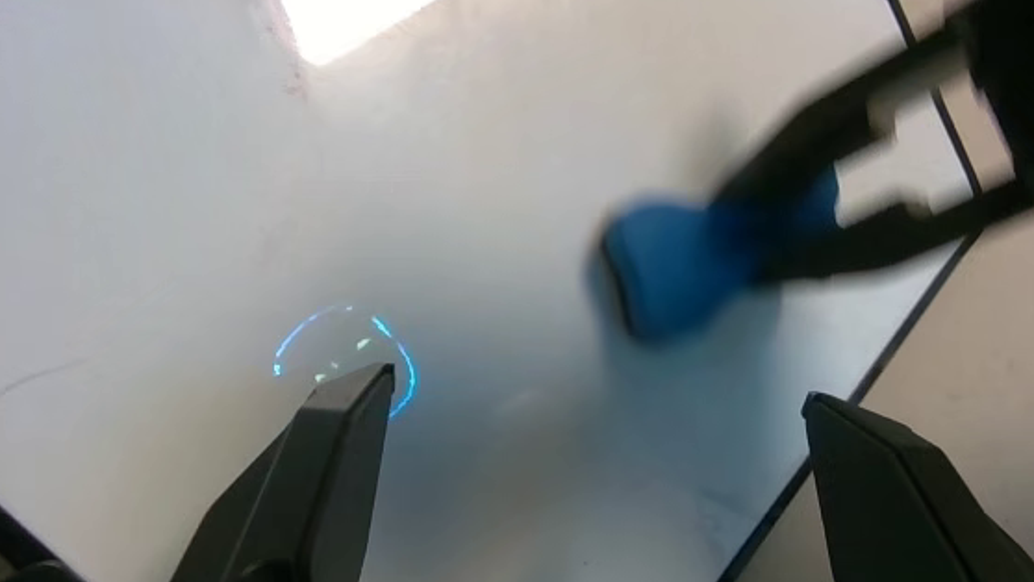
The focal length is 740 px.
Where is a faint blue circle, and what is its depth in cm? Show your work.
Position in the image: (340, 353)
Opposite edges: (290, 332), (419, 378)
Span in the image = √((419 − 290)² + (378 − 332)²) = 137 px
Physical span ≈ 3.1 cm
Depth = focal length × physical span ÷ span in the image = 740 × 3.1 ÷ 137 = 16.7 cm
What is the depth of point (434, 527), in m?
0.175
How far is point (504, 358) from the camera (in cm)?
18.4
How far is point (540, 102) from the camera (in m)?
0.190
